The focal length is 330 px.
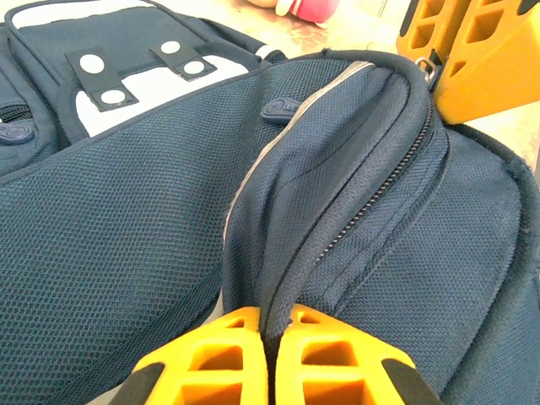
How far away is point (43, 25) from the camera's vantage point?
0.25m

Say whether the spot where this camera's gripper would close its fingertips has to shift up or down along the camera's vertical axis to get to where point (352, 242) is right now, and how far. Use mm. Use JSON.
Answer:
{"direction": "up", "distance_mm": 23}

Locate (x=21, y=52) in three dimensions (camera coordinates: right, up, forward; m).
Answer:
(-0.167, 0.100, 0.221)

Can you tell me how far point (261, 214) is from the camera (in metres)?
0.10

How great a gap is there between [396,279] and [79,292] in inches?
4.46

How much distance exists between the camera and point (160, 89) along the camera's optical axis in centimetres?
22.4

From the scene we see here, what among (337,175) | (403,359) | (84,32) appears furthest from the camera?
(84,32)

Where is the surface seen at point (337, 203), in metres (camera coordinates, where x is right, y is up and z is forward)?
(0.017, -0.001, 0.080)

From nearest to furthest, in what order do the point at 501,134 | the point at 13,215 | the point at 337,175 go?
the point at 337,175
the point at 13,215
the point at 501,134

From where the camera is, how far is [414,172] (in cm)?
9.6

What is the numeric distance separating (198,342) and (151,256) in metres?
0.07

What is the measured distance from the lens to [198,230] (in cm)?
14.5

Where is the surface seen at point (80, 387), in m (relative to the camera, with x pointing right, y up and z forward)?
(-0.064, -0.064, 0.111)

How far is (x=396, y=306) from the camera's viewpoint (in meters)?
0.09

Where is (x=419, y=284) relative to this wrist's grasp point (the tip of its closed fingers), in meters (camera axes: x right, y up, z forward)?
(0.043, 0.010, 0.000)

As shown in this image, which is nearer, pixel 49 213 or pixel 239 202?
pixel 239 202

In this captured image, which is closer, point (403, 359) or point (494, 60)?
point (403, 359)

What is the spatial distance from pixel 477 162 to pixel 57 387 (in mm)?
167

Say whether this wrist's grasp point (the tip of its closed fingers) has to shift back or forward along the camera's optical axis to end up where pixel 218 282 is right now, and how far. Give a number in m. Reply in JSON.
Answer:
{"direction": "forward", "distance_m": 0.042}

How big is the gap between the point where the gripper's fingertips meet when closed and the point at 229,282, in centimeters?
1.9

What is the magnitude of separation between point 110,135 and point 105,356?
0.332ft

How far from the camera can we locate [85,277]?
127mm

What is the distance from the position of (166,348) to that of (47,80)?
217mm

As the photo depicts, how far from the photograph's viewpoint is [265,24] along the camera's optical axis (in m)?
0.49

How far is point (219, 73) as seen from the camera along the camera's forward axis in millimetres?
239

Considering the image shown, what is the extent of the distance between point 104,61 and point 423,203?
9.32 inches

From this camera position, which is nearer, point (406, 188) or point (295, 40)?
point (406, 188)
